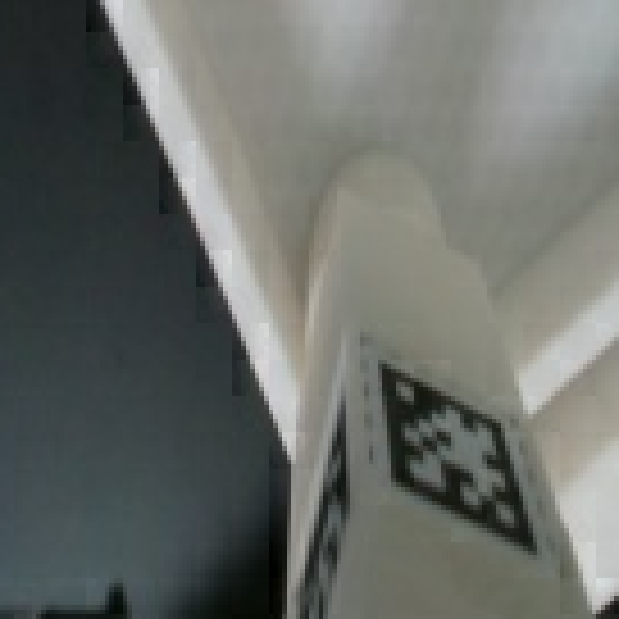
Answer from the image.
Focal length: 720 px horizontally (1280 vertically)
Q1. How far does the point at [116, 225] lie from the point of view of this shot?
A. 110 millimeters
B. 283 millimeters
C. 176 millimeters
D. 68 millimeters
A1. C

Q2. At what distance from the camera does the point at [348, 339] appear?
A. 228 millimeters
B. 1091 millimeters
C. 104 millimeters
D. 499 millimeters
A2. C

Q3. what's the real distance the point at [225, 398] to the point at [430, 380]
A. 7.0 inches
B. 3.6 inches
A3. B

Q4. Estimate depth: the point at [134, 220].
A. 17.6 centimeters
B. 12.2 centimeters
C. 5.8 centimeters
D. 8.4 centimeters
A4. A

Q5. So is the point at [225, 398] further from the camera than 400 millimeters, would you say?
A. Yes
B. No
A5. B

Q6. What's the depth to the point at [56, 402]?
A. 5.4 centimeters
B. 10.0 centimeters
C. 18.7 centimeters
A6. C

